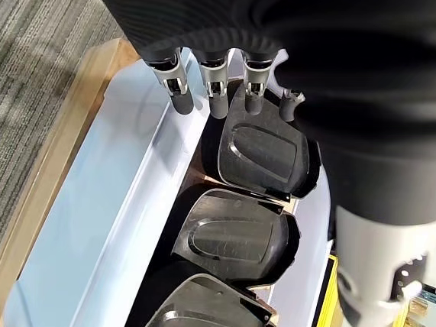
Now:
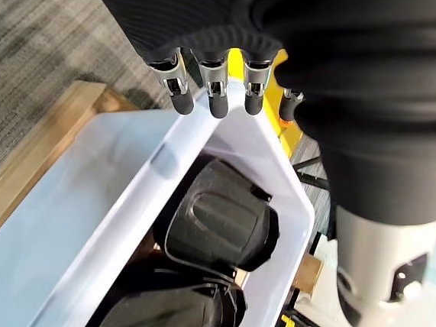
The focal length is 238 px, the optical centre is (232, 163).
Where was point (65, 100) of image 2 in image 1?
[84, 67]
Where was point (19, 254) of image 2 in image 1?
[84, 203]
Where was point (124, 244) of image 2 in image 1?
[183, 148]
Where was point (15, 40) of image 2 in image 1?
[23, 16]
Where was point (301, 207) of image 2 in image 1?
hidden
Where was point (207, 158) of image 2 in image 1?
[239, 84]
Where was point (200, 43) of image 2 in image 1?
on the gripper
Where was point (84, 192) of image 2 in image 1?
[128, 135]
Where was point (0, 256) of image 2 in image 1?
[67, 211]
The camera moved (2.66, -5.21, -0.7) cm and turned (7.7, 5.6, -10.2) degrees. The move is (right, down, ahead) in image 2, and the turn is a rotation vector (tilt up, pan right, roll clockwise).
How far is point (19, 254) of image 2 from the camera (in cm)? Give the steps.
In image 1: (84, 203)
Lens distortion: small
With the camera's turn undone = (84, 203) rotated by (-7.7, -5.6, 10.2) degrees = (37, 209)
Disparity in y = 209 - 254 = -45 px
Pixels from centre = 209 - 163 = 46 px
Depth = (focal length · move down - pixels from centre · move ahead) / disparity = (238 · (-5.21) - 46 · (-0.7)) / (-45) = (-1239.98 - (-32.2)) / (-45) = -1207.78 / (-45) = 26.8 cm
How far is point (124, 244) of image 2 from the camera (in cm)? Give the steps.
In image 1: (183, 148)
Lens distortion: small
With the camera's turn undone = (183, 148) rotated by (-7.7, -5.6, 10.2) degrees = (159, 169)
Disparity in y = 169 - 244 = -75 px
Pixels from centre = 169 - 163 = 6 px
Depth = (focal length · move down - pixels from centre · move ahead) / disparity = (238 · (-5.21) - 6 · (-0.7)) / (-75) = (-1239.98 - (-4.2)) / (-75) = -1235.78 / (-75) = 16.5 cm
